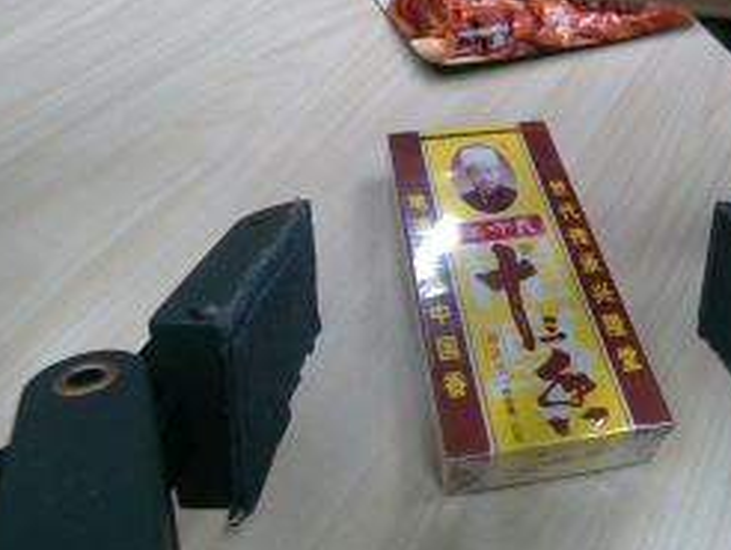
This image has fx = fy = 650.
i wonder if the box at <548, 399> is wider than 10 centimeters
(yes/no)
no
